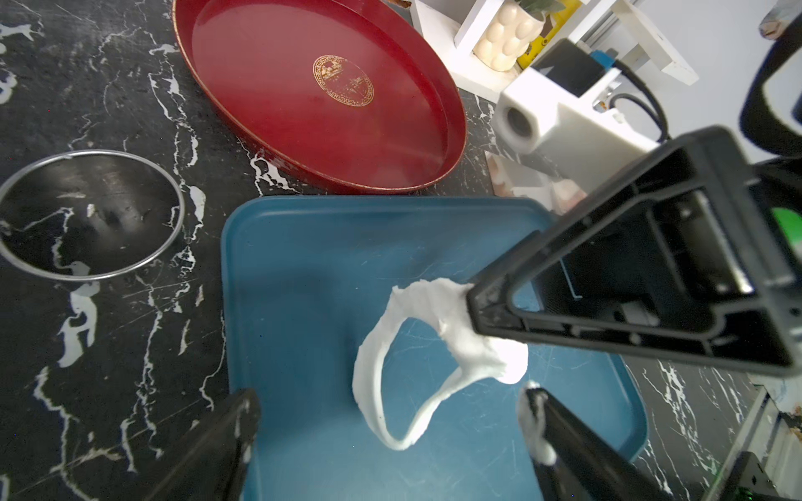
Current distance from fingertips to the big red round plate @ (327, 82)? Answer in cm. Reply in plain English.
The big red round plate @ (327, 82) sits 30.5 cm from the gripper's fingertips.
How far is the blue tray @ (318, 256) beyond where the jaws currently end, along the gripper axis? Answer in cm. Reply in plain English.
Depth-wise, along the approach, the blue tray @ (318, 256) lies in front of the fingers by 12.8 cm.
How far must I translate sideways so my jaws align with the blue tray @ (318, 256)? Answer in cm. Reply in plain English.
For the fingers to line up with the blue tray @ (318, 256), the hand should shift 5.7 cm left.
